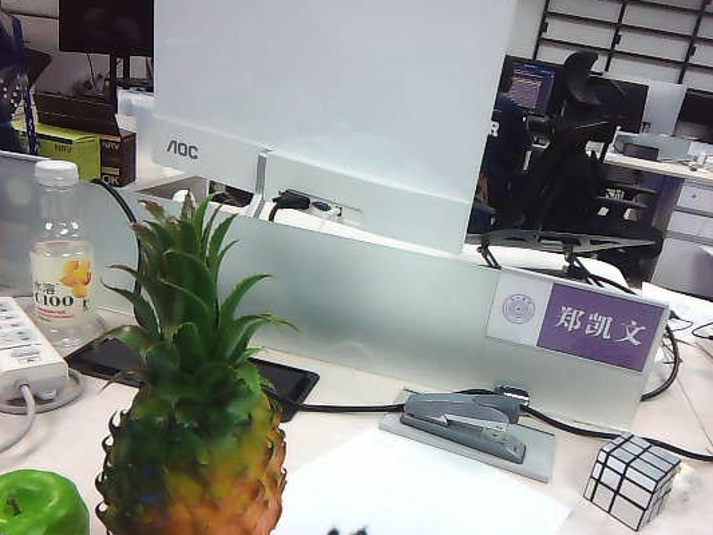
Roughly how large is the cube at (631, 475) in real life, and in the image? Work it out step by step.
True size ≈ 7.6 cm
Edge pixels: (612, 514), (648, 443)
Size in the image = √((648 − 612)² + (514 − 443)²) = 80 px
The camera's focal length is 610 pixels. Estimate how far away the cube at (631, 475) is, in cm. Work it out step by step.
Depth = focal length × true size / size in the image = 610 × 7.6 / 80 = 58.0 cm
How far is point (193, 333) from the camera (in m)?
0.300
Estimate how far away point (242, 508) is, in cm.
32.5
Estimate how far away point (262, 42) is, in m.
0.836
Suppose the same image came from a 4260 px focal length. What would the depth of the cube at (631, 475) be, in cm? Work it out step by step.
Depth = focal length × true size / size in the image = 4260 × 7.6 / 80 = 404.7 cm
